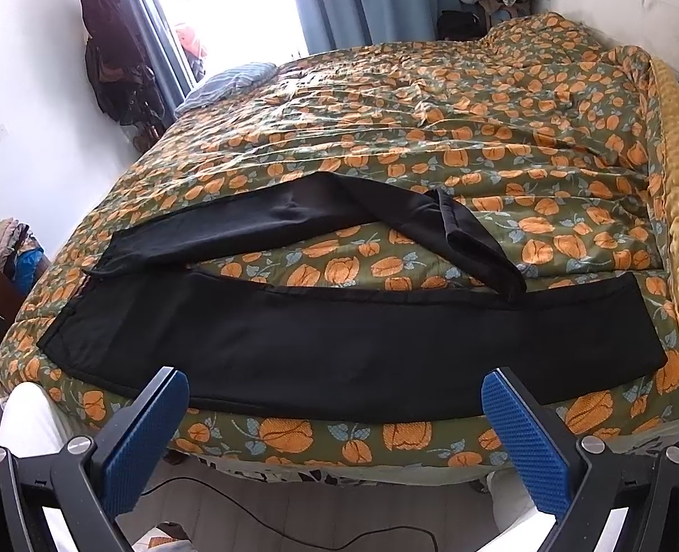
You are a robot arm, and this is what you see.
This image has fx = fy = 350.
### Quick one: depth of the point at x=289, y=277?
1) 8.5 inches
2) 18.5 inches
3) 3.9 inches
2

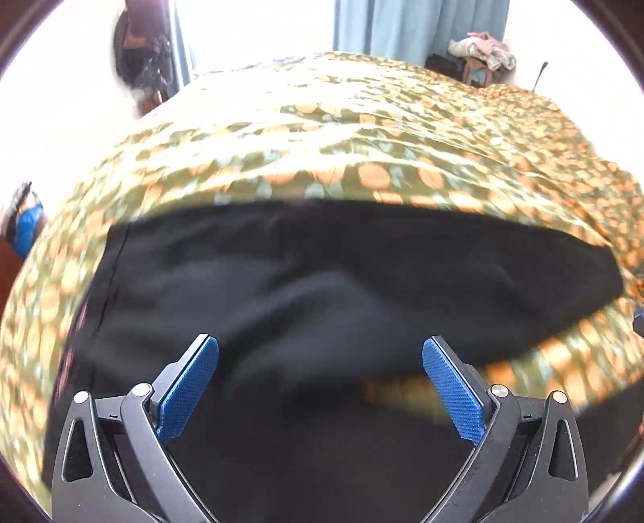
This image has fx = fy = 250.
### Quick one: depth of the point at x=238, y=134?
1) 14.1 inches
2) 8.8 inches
1

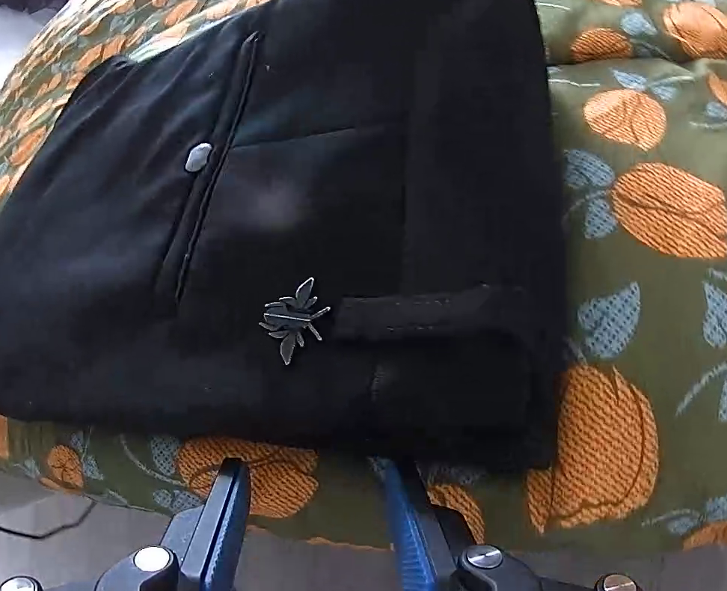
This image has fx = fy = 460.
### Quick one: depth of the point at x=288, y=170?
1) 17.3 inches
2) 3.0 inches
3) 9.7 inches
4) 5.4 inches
4

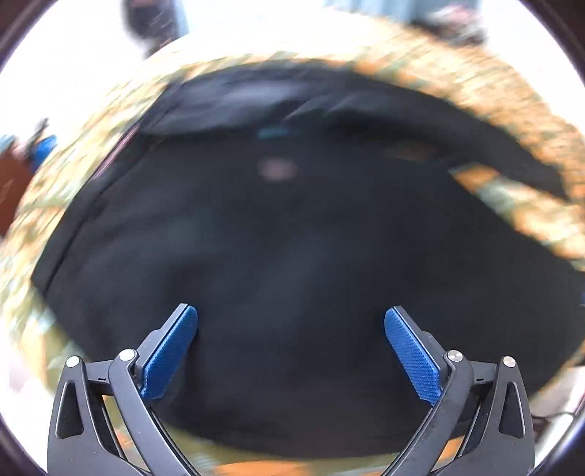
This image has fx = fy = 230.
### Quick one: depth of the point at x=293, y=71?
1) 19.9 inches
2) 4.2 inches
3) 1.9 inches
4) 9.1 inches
4

